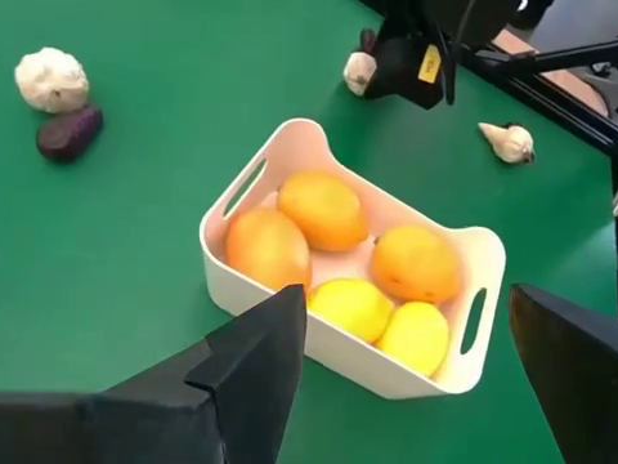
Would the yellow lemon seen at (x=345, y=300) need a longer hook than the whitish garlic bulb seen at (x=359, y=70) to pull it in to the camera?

no

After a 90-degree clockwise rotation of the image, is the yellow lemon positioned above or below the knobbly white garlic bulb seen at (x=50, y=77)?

below

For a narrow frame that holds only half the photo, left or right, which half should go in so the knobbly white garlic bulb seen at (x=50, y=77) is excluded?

right

